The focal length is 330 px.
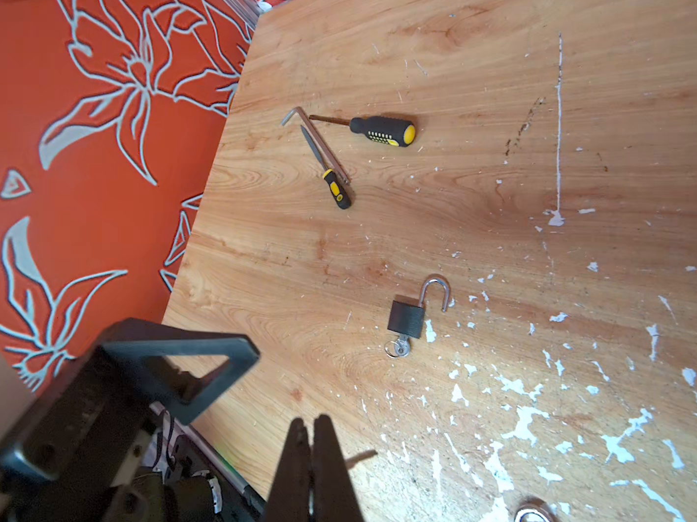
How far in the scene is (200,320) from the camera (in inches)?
20.84

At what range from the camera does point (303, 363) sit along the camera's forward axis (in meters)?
0.403

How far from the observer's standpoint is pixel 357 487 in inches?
13.24

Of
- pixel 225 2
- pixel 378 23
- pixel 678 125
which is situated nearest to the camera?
pixel 678 125

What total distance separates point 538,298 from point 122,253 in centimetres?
63.1

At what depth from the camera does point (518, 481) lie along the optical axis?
27.6 centimetres

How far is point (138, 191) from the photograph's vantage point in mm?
566

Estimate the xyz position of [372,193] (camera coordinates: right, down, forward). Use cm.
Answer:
(2.7, -7.8, 40.5)

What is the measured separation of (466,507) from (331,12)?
631 millimetres

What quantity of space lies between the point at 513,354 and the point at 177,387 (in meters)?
0.258

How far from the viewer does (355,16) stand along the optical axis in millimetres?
492

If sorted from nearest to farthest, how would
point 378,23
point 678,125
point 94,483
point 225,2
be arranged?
point 94,483 < point 678,125 < point 378,23 < point 225,2

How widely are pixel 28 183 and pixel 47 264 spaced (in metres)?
0.119

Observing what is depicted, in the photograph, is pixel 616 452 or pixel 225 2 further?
pixel 225 2

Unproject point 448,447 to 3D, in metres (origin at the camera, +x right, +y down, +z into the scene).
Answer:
(0.084, 0.149, 0.304)

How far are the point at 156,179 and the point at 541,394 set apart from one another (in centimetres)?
64.7

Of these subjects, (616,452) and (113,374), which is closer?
(113,374)

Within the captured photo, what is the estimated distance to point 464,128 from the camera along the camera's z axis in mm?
361

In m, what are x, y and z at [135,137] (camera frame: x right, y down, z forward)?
(-0.384, -0.209, 0.547)

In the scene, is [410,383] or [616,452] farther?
[410,383]

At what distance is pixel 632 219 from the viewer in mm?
275

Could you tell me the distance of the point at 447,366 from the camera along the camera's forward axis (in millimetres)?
319

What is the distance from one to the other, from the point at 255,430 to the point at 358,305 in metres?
0.204
